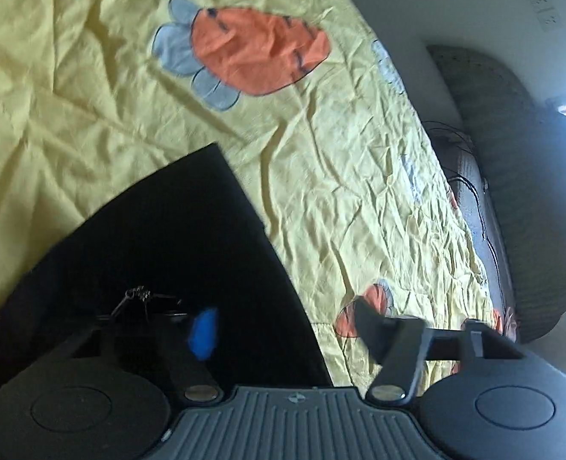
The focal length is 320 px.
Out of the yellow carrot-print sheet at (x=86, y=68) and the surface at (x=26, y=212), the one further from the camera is the yellow carrot-print sheet at (x=86, y=68).
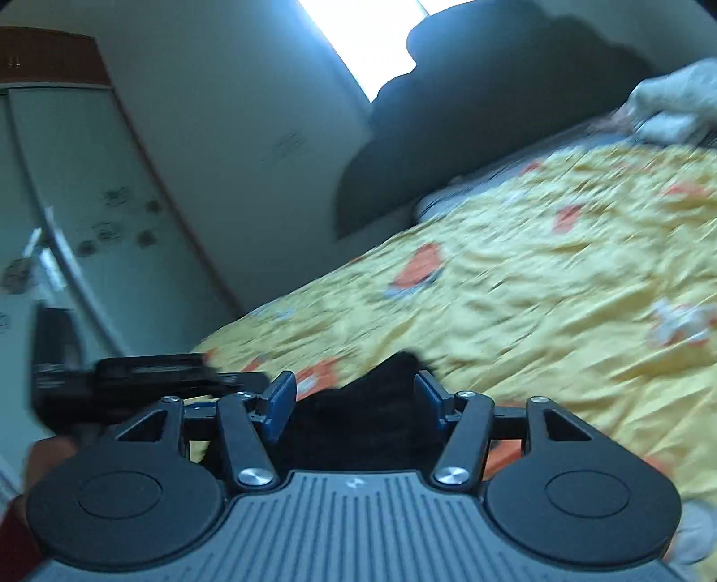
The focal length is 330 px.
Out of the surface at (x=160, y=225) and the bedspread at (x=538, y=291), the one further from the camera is the surface at (x=160, y=225).
